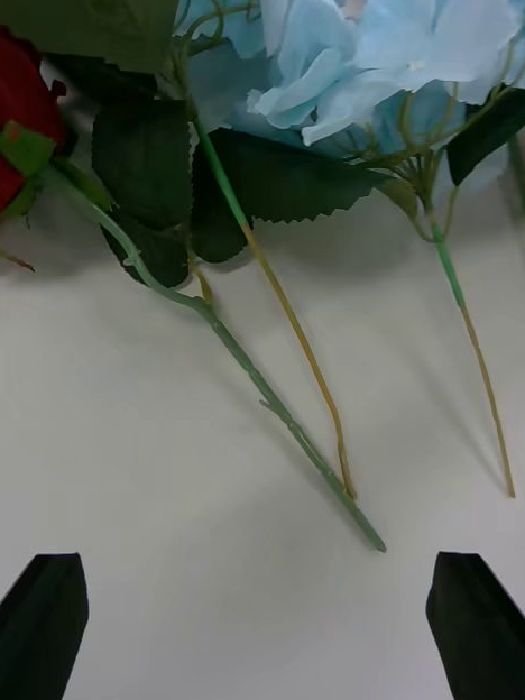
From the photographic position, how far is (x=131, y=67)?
0.528ft

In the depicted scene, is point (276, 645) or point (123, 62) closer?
point (123, 62)

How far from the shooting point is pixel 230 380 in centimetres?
22.5

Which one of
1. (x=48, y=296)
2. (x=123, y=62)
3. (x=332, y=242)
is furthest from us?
(x=332, y=242)

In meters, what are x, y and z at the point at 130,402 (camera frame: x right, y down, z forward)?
(-0.063, 0.025, 0.211)

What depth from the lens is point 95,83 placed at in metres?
0.18

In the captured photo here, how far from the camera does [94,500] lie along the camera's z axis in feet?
0.68

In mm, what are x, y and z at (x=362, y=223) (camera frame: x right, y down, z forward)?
(57, -71, 248)

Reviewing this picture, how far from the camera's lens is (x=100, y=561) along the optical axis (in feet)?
0.68

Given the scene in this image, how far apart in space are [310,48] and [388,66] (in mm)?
27

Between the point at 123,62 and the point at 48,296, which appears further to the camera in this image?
the point at 48,296

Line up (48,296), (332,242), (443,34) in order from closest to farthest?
(443,34) < (48,296) < (332,242)

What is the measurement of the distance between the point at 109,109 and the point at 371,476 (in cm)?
22.1

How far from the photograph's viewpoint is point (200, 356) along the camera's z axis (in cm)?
22.1

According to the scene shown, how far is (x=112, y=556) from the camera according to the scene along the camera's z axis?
208 mm

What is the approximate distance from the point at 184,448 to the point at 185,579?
66 mm

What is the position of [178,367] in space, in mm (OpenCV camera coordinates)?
(-41, 9, 218)

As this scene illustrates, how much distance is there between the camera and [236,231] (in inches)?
8.02

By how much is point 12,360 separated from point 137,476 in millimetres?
78

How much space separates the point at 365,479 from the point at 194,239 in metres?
0.16

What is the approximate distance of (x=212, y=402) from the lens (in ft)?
0.73

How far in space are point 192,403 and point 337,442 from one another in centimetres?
8.3

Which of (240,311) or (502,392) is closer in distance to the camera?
(240,311)
